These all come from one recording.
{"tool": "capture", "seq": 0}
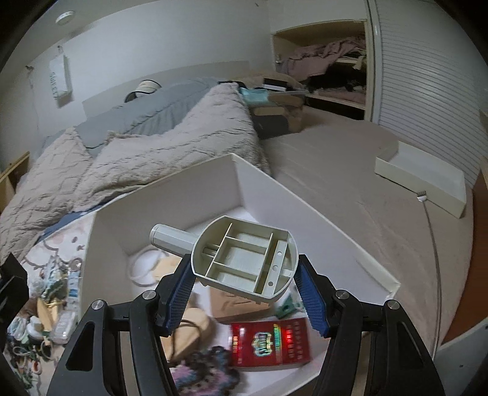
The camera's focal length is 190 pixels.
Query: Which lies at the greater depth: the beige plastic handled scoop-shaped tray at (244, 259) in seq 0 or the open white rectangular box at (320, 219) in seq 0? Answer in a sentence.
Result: The open white rectangular box is the more distant one.
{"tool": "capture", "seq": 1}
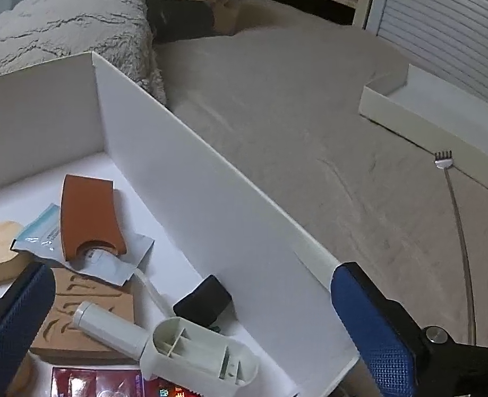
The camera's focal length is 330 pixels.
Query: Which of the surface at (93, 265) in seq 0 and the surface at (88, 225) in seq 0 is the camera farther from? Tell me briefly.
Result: The surface at (88, 225) in seq 0.
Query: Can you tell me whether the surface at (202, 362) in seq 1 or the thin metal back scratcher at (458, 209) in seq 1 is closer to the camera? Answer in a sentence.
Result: The closer one is the surface at (202, 362) in seq 1.
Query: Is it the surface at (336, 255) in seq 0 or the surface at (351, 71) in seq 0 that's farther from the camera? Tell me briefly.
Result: Farther: the surface at (351, 71) in seq 0
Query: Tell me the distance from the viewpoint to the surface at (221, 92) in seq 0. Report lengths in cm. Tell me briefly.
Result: 51.6 cm, roughly.
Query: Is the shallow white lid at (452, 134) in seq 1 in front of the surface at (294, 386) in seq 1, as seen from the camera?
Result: no
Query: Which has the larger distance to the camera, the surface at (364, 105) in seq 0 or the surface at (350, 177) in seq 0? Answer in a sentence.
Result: The surface at (364, 105) in seq 0, it's more distant.
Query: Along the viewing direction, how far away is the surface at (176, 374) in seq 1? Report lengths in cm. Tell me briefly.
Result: Roughly 14.8 cm.
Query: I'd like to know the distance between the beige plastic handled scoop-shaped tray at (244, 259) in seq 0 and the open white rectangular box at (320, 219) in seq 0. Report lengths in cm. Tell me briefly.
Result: About 9.7 cm, straight-line.
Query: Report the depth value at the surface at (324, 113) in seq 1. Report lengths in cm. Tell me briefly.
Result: Roughly 49.7 cm.
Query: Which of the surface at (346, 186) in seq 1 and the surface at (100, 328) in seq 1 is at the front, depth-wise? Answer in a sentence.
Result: The surface at (100, 328) in seq 1 is closer.
